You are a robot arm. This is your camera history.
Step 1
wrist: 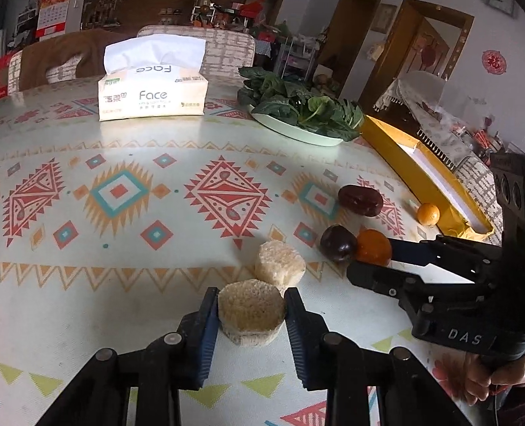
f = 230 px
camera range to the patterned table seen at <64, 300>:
92 millimeters
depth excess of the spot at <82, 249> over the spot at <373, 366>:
58 millimeters
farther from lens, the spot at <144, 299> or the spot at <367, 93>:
the spot at <367, 93>
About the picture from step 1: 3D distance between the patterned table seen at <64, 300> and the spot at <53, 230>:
59 millimeters
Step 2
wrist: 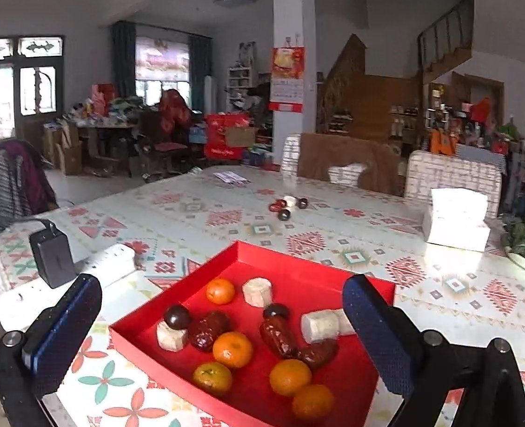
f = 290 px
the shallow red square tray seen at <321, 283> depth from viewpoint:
373 millimeters
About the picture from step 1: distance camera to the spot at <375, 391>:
103 millimeters
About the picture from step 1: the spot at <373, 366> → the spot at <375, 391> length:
81 millimeters
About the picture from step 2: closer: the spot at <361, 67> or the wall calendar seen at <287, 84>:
the wall calendar seen at <287, 84>
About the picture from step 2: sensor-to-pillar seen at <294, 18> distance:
2354 millimeters
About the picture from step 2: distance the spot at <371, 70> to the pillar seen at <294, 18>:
2725 millimeters
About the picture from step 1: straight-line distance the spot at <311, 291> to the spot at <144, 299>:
107 millimeters
